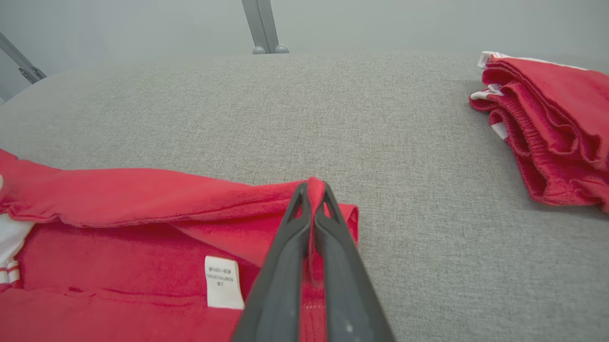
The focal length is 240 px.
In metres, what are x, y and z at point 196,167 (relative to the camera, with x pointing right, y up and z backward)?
(-0.102, 0.002, -0.224)

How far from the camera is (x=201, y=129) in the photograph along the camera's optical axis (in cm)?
25.6

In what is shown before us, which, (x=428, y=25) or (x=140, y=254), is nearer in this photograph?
(x=140, y=254)

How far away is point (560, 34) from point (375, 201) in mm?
686

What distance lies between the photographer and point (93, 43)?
0.753 m

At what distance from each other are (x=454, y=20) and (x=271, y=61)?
460 mm

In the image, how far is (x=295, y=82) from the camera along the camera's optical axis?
0.295 metres

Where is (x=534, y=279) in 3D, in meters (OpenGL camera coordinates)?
(0.147, -0.070, -0.143)

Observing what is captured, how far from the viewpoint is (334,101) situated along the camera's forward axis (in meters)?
0.260

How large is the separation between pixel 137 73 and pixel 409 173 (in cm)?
43.2

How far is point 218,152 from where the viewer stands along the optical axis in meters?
0.233

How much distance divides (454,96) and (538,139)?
0.103m

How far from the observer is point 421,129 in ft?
0.729

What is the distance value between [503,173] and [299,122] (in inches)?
7.22

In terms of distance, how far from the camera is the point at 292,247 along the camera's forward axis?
7.2 centimetres

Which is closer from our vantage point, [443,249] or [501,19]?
[443,249]

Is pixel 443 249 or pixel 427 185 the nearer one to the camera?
pixel 443 249

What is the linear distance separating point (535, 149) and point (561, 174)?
22mm

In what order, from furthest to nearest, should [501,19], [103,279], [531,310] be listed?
[501,19] > [103,279] > [531,310]

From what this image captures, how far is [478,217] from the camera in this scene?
0.168 meters

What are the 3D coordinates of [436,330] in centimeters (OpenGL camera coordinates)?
(7.8, -9.6, -13.5)

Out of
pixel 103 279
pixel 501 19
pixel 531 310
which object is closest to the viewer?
pixel 531 310

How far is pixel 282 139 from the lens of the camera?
0.233 m
